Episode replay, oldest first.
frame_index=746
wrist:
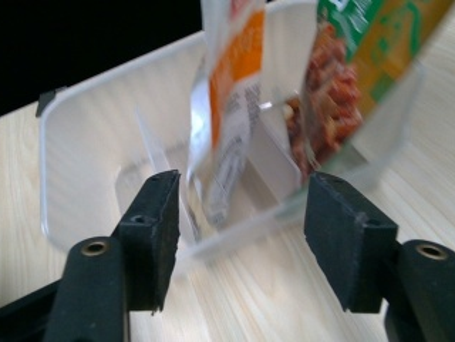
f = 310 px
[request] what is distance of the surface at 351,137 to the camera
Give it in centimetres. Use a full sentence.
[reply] From the viewpoint of this photo, the surface at 351,137 is 16.8 centimetres away.
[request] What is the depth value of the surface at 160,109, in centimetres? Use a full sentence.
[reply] The surface at 160,109 lies at roughly 27.2 centimetres from the camera.
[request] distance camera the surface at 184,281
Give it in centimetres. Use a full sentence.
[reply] From where the picture was taken, the surface at 184,281 is about 22.8 centimetres away.
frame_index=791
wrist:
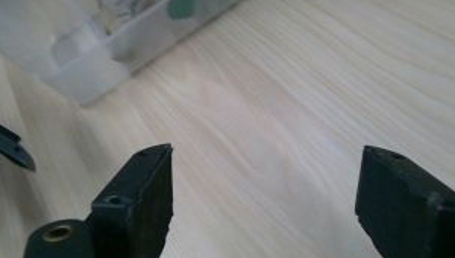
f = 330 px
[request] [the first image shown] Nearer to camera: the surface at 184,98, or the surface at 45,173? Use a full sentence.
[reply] Between the surface at 184,98 and the surface at 45,173, the lens is nearest to the surface at 45,173.
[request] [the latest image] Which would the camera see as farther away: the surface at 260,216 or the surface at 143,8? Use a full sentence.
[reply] Checking the surface at 260,216 against the surface at 143,8, the farther from the camera turns out to be the surface at 143,8.
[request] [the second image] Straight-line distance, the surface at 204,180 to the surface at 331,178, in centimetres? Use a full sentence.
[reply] The straight-line distance between the surface at 204,180 and the surface at 331,178 is 8.7 centimetres.
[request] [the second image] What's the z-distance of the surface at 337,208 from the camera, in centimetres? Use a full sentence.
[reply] The camera is separated from the surface at 337,208 by 20.0 centimetres.
